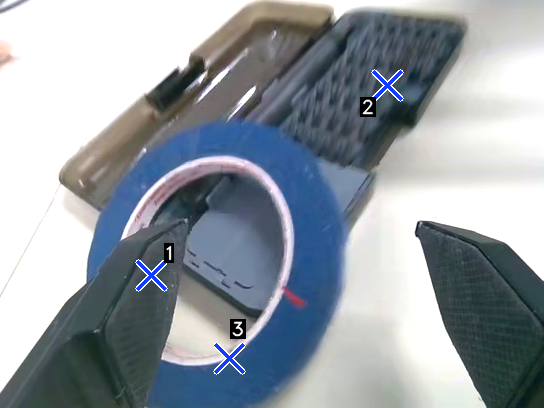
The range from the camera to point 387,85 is 6.7 inches.
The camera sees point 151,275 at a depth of 2.9 inches.
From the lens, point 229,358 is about 4.5 inches away.
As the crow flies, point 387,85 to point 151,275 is 5.9 inches.
